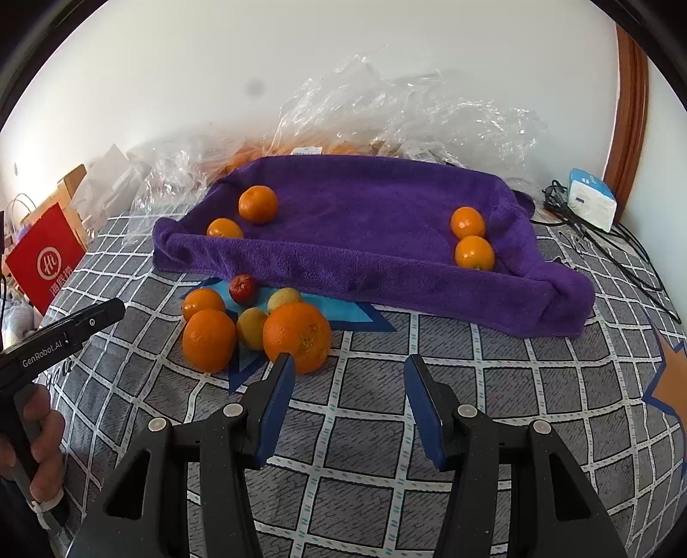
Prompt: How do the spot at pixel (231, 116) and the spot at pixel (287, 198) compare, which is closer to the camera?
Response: The spot at pixel (287, 198).

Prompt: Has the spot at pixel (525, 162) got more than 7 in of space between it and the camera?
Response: Yes.

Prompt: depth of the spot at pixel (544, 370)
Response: 5.3 in.

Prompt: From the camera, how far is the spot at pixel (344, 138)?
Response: 14.4 in.

